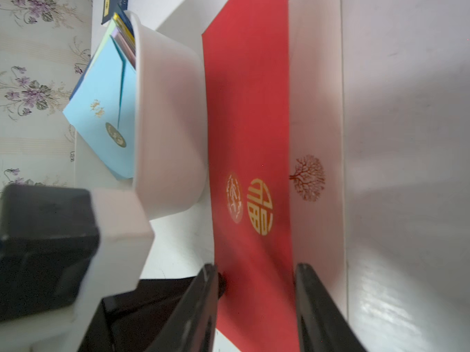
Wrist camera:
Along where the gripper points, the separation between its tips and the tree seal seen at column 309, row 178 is 4.8 cm.
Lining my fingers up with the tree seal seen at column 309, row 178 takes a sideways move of 3.3 cm to the right.
